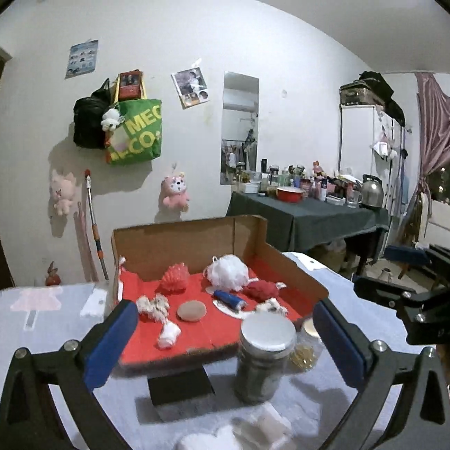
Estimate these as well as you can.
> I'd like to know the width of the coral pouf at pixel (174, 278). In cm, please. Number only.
5.8
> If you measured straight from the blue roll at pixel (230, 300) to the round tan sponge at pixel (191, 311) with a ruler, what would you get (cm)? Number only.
7.7
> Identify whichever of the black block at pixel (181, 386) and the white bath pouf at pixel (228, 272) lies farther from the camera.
white bath pouf
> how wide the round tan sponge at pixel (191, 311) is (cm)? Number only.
5.7
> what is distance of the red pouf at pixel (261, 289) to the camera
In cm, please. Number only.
42.3
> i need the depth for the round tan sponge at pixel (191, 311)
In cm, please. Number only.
37.6
